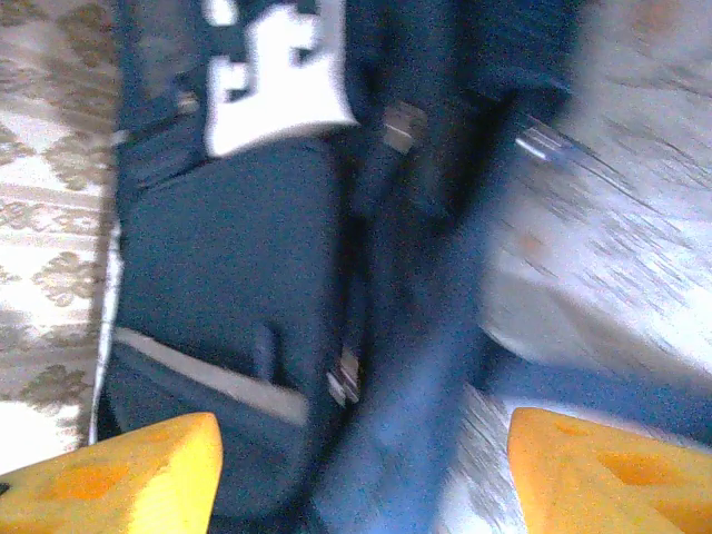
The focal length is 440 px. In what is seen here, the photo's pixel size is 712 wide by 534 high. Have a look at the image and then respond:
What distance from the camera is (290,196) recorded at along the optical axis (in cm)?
19.1

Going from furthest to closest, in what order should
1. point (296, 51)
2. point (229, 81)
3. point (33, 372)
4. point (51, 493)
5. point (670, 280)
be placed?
point (33, 372) → point (229, 81) → point (296, 51) → point (670, 280) → point (51, 493)

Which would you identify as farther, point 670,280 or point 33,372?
point 33,372

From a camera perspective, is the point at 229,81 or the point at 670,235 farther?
the point at 229,81

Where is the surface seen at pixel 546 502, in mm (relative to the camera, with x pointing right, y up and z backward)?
(33, -42, -77)

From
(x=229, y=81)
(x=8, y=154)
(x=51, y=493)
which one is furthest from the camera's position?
(x=8, y=154)

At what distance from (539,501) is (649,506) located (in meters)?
0.03

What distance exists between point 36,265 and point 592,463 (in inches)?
23.19

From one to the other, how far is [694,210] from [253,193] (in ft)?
0.58

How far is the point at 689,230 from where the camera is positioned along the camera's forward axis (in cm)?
14.3

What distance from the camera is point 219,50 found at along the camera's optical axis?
0.793ft

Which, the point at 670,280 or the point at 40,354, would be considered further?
the point at 40,354

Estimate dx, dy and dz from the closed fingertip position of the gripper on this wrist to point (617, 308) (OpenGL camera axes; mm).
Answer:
(92, 20, -62)

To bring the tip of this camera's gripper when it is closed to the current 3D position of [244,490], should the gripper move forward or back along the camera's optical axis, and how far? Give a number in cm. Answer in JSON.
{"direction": "forward", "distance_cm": 8.6}

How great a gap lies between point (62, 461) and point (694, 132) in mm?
191

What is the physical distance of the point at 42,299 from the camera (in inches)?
19.85

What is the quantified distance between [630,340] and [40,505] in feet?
0.55

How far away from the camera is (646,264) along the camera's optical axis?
15.0cm

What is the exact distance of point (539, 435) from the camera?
0.259 ft

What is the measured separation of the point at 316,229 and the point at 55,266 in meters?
0.47

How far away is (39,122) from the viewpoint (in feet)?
1.53

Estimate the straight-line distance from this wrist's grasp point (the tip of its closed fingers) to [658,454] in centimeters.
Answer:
5.3

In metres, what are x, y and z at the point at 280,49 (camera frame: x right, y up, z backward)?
(-0.038, 0.104, -0.207)

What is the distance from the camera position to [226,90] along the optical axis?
0.24 m

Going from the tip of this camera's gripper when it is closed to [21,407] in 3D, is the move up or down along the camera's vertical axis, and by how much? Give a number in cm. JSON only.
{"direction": "down", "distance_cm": 13.2}

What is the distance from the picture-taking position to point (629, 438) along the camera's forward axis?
0.241 feet

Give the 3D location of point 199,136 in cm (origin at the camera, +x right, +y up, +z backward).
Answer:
(-9.4, 7.7, -25.5)
